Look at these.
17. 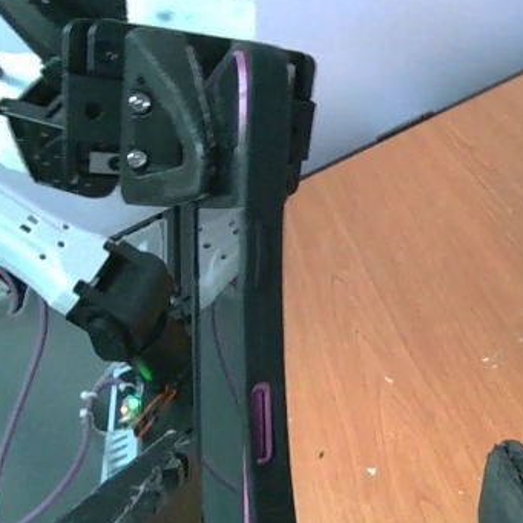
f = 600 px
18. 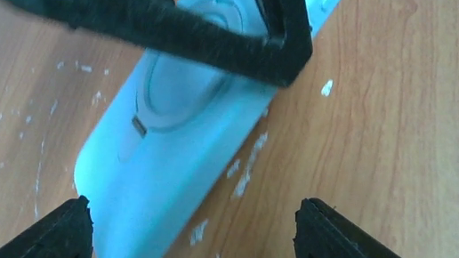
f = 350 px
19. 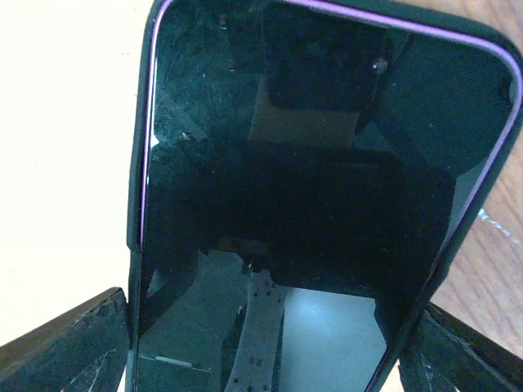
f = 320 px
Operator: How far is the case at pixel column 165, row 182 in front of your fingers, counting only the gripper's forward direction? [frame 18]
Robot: 1.7cm in the pointing direction.
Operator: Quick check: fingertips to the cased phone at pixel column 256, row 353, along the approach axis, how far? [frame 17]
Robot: The cased phone at pixel column 256, row 353 is 4.7cm ahead.
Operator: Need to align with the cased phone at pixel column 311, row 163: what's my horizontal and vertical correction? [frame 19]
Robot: Slide 0.9cm to the right and 4.8cm up.
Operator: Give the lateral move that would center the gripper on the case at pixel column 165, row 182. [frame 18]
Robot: For the case at pixel column 165, row 182: 0.9cm to the left.
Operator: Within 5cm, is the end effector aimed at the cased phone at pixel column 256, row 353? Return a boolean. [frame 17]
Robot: true
